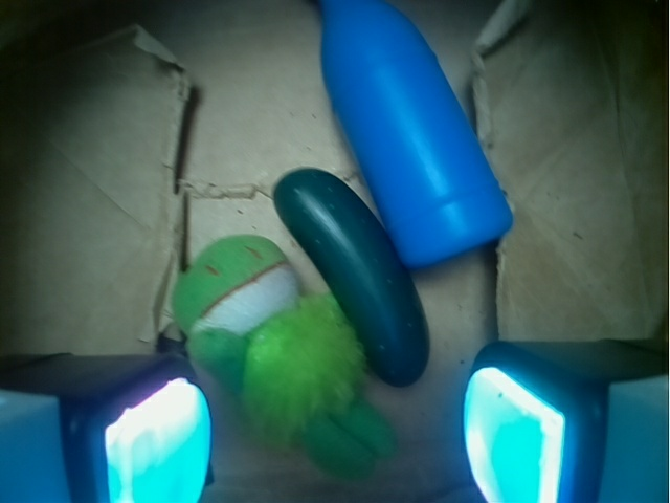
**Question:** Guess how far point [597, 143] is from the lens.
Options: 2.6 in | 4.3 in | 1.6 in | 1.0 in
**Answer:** 4.3 in

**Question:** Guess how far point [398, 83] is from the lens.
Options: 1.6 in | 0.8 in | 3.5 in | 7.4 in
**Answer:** 3.5 in

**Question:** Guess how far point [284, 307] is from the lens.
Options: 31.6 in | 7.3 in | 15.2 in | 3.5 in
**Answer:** 3.5 in

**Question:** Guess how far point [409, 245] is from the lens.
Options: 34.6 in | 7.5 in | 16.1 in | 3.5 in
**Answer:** 3.5 in

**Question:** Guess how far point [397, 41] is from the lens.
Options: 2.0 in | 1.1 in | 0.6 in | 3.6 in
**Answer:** 3.6 in

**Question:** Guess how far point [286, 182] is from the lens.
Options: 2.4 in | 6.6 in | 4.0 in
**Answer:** 4.0 in

